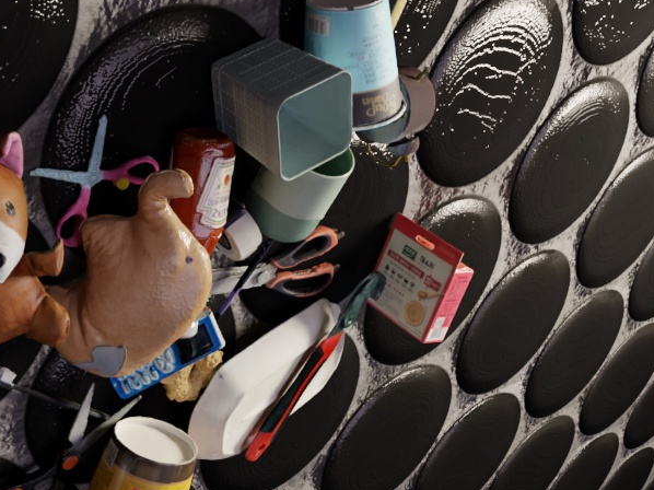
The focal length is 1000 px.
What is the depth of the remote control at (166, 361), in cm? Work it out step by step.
Opposite edges: (118, 396), (218, 326)
Physical size across the view ≈ 12.7 cm
Size in the image = √((218 - 118)² + (396 - 326)²) = 122 px
Depth = focal length × physical size / size in the image = 1000 × 12.7 / 122 = 104.1 cm
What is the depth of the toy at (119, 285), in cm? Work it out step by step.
Opposite edges: (150, 174), (149, 362)
Physical size across the view ≈ 17.3 cm
Size in the image = √((150 - 149)² + (362 - 174)²) = 188 px
Depth = focal length × physical size / size in the image = 1000 × 17.3 / 188 = 92.0 cm
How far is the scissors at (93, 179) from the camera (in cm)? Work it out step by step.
Opposite edges: (60, 240), (150, 156)
Physical size across the view ≈ 11.2 cm
Size in the image = √((150 - 60)² + (240 - 156)²) = 123 px
Depth = focal length × physical size / size in the image = 1000 × 11.2 / 123 = 91.1 cm
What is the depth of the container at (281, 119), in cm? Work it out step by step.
Opposite edges: (281, 42), (281, 179)
Physical size across the view ≈ 12.9 cm
Size in the image = 179 - 42 = 137 px
Depth = focal length × physical size / size in the image = 1000 × 12.9 / 137 = 94.2 cm
